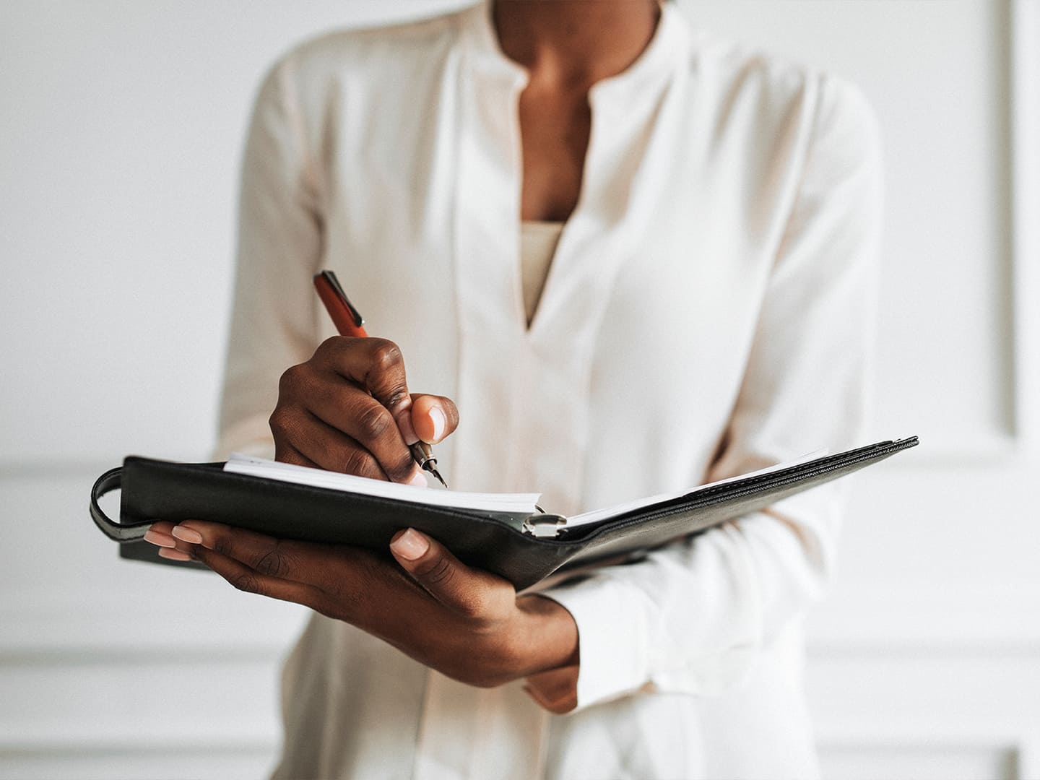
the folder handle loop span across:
29 mm
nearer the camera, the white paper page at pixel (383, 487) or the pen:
the white paper page
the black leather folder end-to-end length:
415 mm
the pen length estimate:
154 mm
